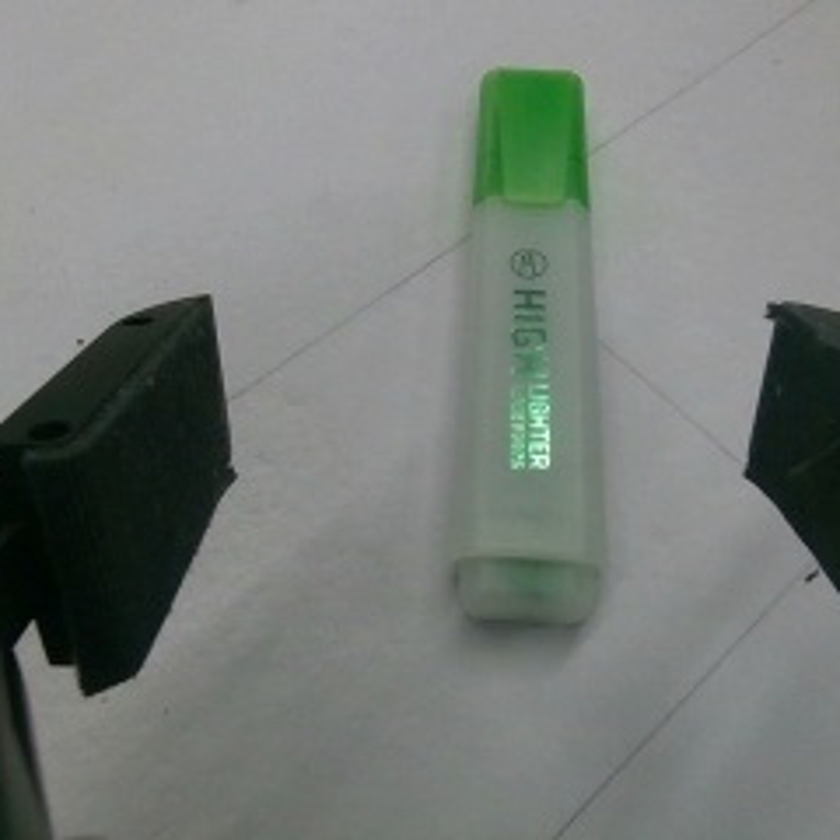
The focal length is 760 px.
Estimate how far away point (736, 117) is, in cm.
18.2
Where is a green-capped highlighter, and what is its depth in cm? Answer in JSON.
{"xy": [530, 516], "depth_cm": 12.2}
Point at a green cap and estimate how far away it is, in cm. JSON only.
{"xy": [530, 120], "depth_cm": 16.2}
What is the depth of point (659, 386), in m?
0.15
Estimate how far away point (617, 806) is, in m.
0.11
